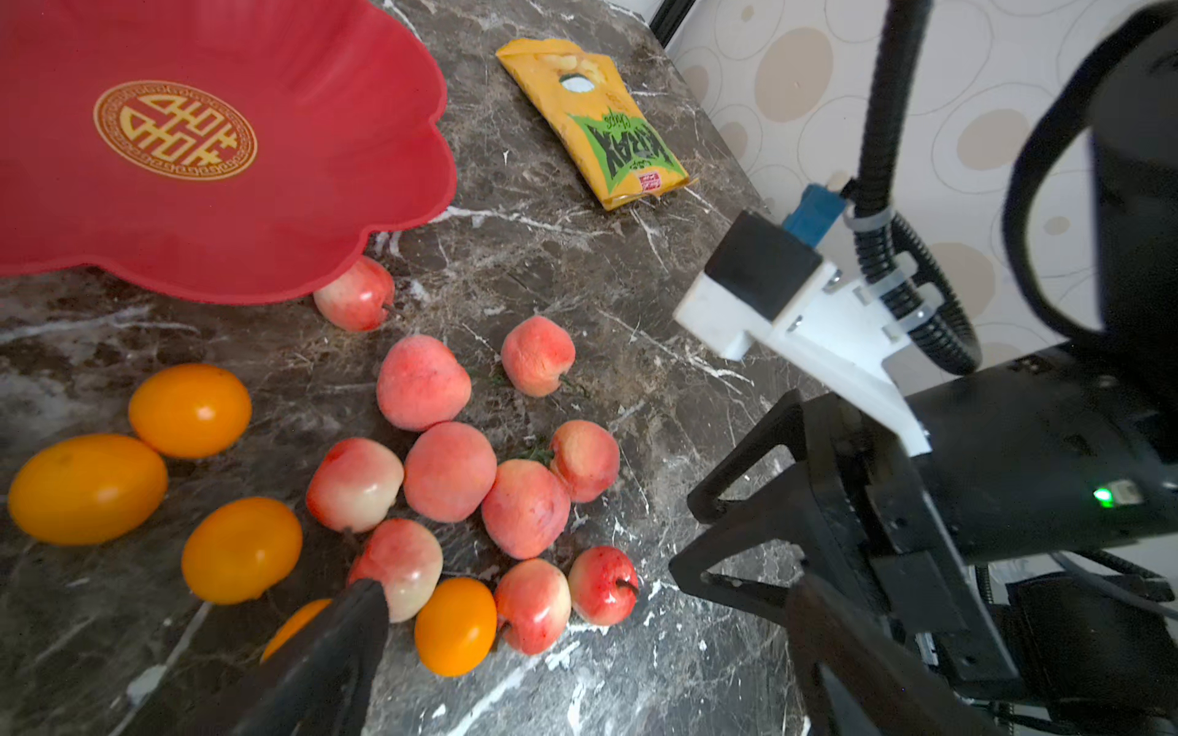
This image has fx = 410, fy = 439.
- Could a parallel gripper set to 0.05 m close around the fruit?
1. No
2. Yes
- 2
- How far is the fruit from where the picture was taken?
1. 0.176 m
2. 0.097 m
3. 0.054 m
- 1
